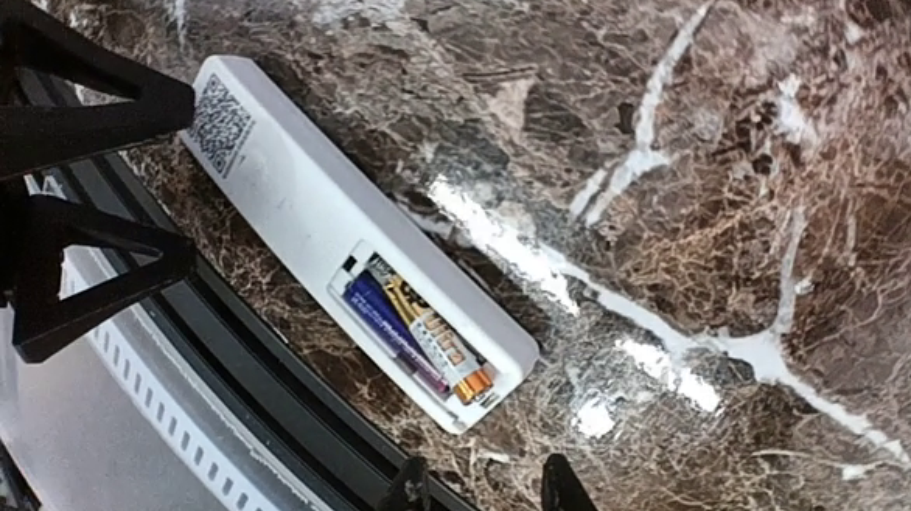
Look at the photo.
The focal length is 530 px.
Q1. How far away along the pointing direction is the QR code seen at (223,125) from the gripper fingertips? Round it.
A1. approx. 10 cm

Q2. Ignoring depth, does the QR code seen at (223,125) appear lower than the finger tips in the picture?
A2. no

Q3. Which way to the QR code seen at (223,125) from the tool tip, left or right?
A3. left

